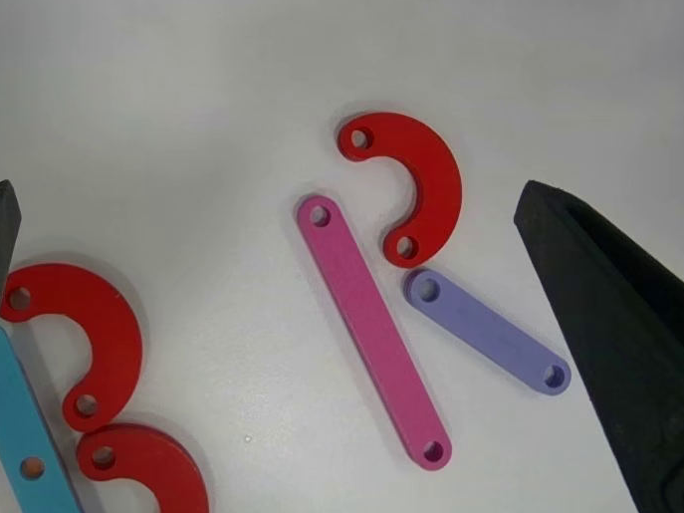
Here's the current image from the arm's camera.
Depth-wise, the point at (392, 24) or the blue strip @ (31, 464): which comes first?
=> The blue strip @ (31, 464)
Depth-wise, the point at (634, 19) or the point at (133, 15): which comes first?
=> The point at (133, 15)
depth from camera for the point at (163, 483)
=> About 25.5 centimetres
